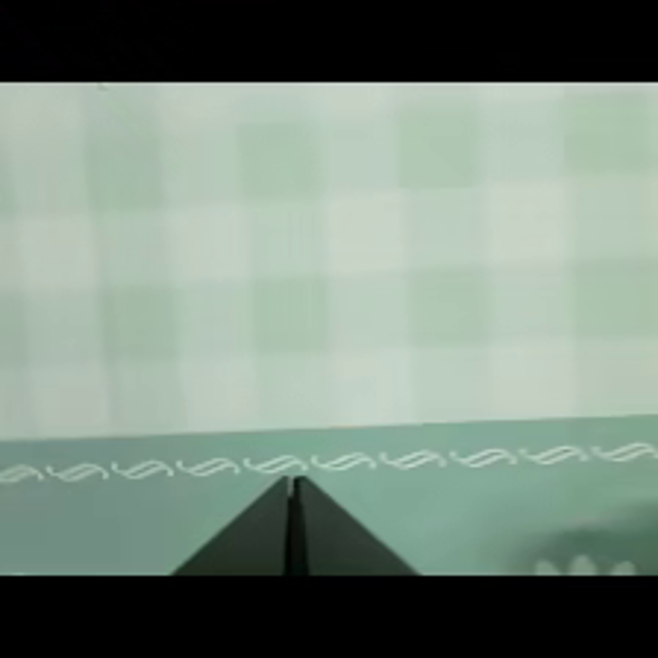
How far away from the viewer does pixel <450, 353> sit (mm)? A rough figure will do.
=> 350mm
Depth-wise, how much farther is pixel <19, 533> than pixel <356, 550> (mm)? A rough figure will do.
=> 233mm
Quick one: depth of pixel <224, 312> (mm)? A rough figure will do.
=> 357mm
Report the depth value at pixel <650, 427>. (in mm) A rough figure will do.
=> 347mm
